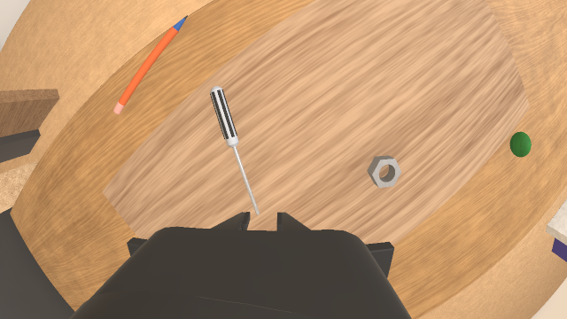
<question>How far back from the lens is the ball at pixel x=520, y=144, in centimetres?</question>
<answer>22.0</answer>
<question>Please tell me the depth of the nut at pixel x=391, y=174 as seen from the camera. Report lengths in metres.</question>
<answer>0.250</answer>
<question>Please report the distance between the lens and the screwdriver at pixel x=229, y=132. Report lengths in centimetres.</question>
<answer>23.3</answer>
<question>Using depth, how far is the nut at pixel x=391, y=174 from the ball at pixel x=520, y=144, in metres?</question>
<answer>0.233</answer>
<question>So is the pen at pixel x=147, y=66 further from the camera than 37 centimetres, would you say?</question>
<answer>no</answer>
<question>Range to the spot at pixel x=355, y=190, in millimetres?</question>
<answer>263</answer>
